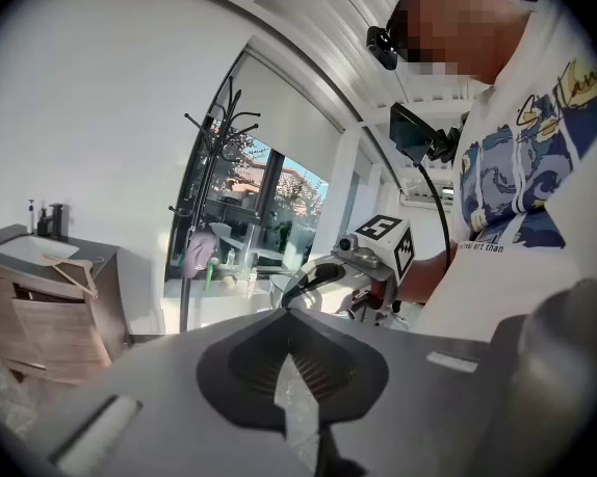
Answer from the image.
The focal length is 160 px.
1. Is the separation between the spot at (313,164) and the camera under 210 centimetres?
yes
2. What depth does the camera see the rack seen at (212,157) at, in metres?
roughly 0.608 metres
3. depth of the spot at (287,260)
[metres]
roughly 2.012 metres
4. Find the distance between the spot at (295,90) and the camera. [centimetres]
roughly 126.7 centimetres
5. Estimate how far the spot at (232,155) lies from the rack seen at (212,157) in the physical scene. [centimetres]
roughly 67.9 centimetres
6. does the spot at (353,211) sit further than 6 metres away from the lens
no
